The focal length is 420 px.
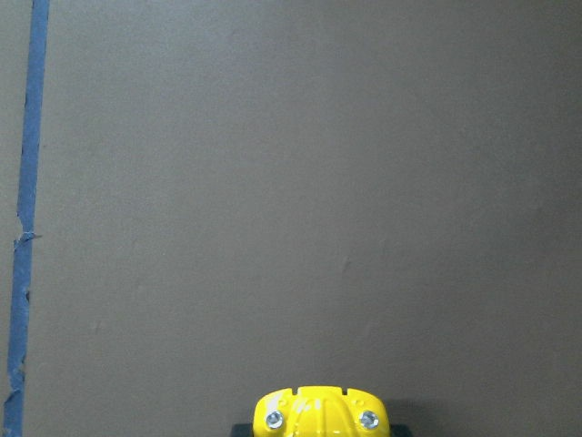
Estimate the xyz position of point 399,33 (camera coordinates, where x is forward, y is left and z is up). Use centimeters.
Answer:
(21.4, -5.5, 9.5)

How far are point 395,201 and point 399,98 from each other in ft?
0.170

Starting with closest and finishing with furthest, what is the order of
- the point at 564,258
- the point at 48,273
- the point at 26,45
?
the point at 564,258, the point at 48,273, the point at 26,45

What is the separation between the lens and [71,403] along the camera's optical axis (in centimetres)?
20.1

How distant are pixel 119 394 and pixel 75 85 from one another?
0.532 ft

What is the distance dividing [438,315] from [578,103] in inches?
4.75

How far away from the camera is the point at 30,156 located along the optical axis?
0.224 metres

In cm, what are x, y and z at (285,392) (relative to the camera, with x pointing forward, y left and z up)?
(15.2, 0.2, -6.2)

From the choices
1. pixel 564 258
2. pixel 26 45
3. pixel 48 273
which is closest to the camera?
pixel 564 258

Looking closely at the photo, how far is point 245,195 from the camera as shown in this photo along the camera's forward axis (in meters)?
0.209

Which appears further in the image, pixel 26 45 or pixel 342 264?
pixel 26 45

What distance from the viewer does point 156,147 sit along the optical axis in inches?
8.57

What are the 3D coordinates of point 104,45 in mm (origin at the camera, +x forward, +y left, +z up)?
(231, 102, 96)

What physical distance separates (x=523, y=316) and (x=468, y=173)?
2.69 inches

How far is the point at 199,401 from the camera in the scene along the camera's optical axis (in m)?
0.195

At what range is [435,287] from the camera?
193 millimetres

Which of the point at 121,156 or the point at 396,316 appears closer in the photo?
the point at 396,316

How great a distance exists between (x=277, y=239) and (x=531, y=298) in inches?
4.61

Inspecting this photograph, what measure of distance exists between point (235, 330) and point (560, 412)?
14.5cm

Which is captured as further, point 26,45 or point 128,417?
point 26,45

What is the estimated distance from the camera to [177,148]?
0.216 m

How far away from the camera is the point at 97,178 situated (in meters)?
0.218

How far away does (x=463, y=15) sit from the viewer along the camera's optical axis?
8.34 inches
